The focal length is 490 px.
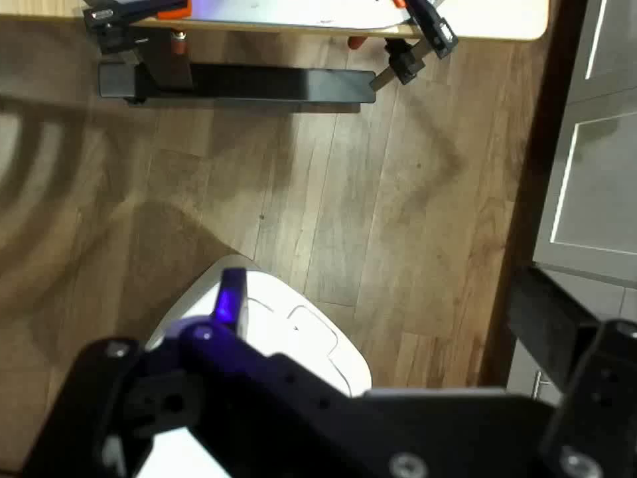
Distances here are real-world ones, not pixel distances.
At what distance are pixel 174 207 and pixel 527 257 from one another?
993 mm

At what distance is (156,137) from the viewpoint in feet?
4.162

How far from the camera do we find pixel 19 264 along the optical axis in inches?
48.25

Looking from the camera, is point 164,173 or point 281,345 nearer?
point 281,345

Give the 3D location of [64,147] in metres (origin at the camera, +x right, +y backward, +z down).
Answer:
(-0.658, -1.225, -0.236)

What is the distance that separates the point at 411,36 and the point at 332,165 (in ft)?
2.522

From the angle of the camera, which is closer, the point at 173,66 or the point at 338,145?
the point at 173,66

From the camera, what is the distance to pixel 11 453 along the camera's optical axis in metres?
1.255

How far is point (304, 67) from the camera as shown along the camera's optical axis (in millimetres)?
1324

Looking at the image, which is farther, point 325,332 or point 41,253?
point 41,253

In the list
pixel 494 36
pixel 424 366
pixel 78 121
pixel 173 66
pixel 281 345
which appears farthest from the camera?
pixel 424 366

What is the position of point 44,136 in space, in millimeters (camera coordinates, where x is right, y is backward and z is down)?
(-704, -1213, -263)

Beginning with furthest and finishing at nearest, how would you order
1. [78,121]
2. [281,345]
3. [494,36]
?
[78,121]
[281,345]
[494,36]

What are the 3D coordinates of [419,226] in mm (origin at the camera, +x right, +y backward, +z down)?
(282, -1394, -35)

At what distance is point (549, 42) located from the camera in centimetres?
141.7

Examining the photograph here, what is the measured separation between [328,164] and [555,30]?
746mm

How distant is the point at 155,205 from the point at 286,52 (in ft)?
1.782

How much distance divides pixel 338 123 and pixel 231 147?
303mm

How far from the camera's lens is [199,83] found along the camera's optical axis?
1.212 m

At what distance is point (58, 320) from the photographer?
1256 mm

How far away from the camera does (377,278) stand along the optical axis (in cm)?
138.7

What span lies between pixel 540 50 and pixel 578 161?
15.45 inches

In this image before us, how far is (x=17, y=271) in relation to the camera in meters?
1.225
